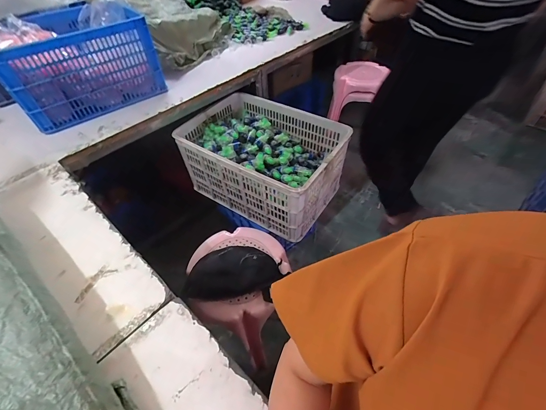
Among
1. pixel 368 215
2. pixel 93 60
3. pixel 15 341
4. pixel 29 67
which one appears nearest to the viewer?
pixel 15 341

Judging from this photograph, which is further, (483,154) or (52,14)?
(483,154)

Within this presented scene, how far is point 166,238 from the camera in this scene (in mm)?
1289

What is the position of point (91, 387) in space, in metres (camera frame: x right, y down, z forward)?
(-0.258, 0.258, 0.388)

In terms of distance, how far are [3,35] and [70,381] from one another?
1.166 metres

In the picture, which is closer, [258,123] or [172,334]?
[172,334]

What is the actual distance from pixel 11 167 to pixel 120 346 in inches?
31.09

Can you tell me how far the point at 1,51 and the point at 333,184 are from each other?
124.0 cm

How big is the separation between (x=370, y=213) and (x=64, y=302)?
1.528 meters

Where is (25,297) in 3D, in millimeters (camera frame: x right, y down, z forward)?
(-411, 153, 454)

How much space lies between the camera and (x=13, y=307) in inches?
16.90

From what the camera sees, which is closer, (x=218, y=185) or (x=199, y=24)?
(x=218, y=185)

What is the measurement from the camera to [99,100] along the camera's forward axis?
40.85 inches

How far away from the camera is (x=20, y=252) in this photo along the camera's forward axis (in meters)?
0.554

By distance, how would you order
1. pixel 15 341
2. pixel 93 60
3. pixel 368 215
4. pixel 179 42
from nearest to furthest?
1. pixel 15 341
2. pixel 93 60
3. pixel 179 42
4. pixel 368 215

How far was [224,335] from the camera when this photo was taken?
3.759 feet

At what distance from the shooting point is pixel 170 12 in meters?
1.540

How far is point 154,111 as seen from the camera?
106.4 centimetres

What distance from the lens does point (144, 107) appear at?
42.81 inches

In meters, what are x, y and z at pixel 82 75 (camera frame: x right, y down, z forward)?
(-0.674, -0.456, 0.964)

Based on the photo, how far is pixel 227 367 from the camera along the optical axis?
45.6 cm

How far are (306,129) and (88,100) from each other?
88.8cm

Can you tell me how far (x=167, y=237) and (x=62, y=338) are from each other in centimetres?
88.3
